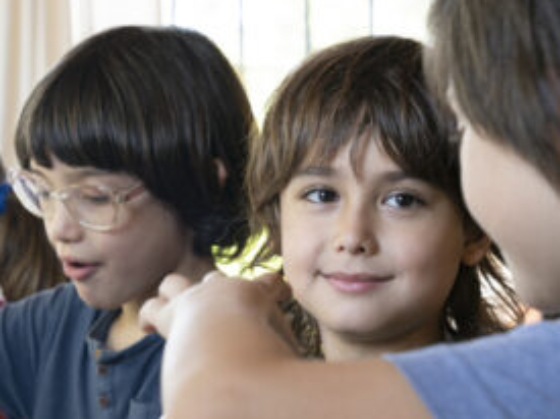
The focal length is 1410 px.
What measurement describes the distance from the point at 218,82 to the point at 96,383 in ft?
1.32

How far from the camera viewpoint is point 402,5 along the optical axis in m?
4.07

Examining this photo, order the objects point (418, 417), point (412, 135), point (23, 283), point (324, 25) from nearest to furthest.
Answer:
point (418, 417) → point (412, 135) → point (23, 283) → point (324, 25)

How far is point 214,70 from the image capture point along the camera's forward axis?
5.78 ft

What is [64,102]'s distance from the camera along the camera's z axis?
171cm

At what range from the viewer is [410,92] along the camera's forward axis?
1359 millimetres

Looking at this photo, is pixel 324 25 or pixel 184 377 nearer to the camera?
pixel 184 377

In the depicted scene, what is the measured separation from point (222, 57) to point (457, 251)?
20.1 inches

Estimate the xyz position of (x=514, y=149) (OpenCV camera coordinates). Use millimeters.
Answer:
(128, -33, 776)

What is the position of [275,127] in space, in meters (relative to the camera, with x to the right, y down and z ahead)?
(0.00, -0.08, 1.44)

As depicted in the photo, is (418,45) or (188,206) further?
(188,206)

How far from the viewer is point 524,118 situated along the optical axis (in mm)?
759

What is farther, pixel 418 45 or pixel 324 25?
pixel 324 25

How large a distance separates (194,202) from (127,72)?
0.18 meters

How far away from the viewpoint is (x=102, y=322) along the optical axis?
1780 millimetres

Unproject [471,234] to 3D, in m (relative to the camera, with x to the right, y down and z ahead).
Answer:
(0.19, 0.03, 1.43)

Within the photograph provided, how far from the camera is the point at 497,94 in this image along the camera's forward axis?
77 centimetres

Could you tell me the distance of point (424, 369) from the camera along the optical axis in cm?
66

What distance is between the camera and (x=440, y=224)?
1.37 m

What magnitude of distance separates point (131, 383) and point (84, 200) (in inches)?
8.9

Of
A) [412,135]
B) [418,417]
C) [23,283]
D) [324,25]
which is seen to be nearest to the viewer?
[418,417]

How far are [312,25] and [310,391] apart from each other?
333cm

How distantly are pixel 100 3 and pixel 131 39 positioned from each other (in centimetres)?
193
